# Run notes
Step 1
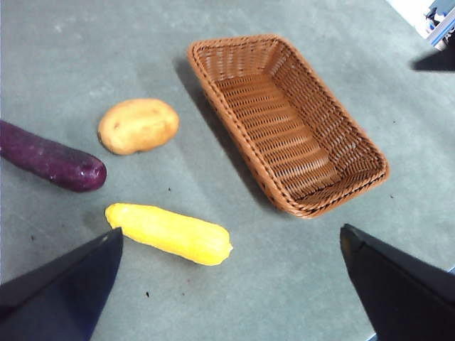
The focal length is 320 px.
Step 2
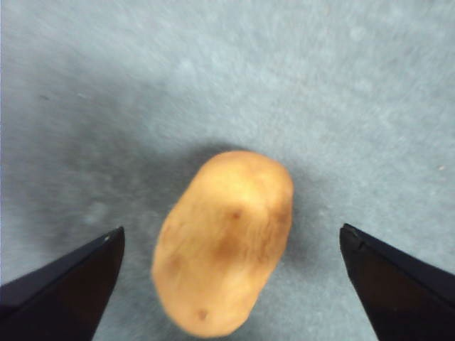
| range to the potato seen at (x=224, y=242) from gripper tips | 0.011 m |
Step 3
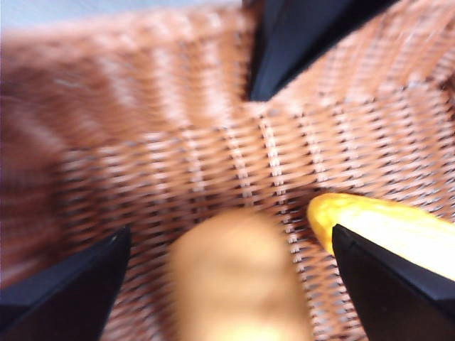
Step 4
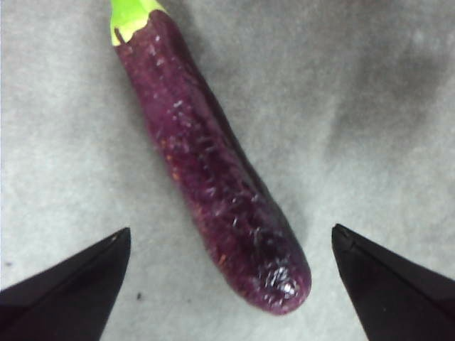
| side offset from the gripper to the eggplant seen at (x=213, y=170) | left: 0.008 m |
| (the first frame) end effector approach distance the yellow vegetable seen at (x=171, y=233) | 0.165 m |
